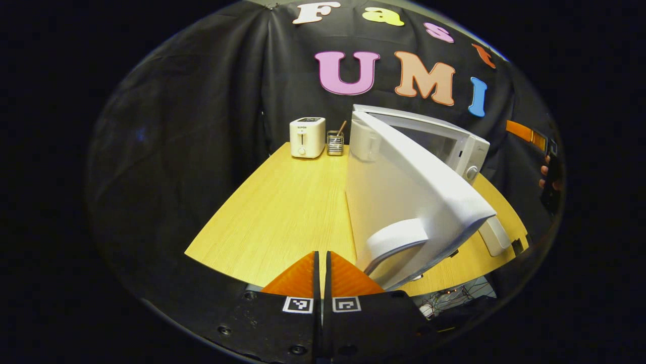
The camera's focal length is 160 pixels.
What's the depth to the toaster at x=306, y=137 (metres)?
0.568 m

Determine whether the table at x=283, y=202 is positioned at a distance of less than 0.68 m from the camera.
Yes

